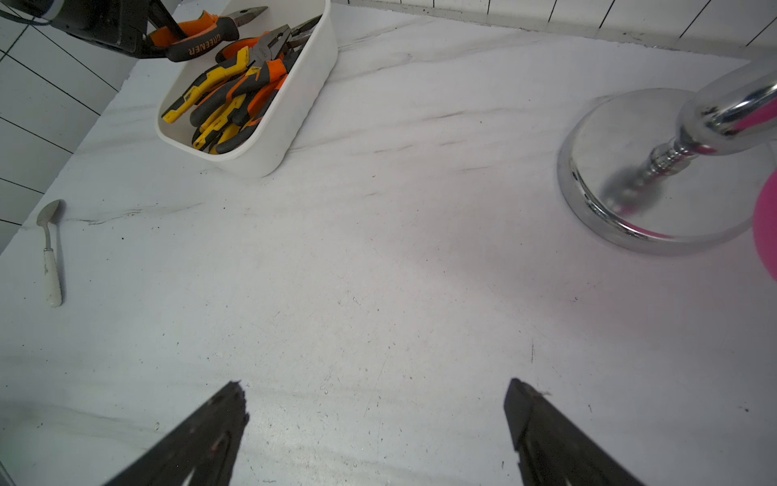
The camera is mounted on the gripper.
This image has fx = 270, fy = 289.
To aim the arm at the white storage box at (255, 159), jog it 0.141 m left and 0.029 m up.
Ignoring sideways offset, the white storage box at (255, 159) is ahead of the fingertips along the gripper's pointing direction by 0.252 m.
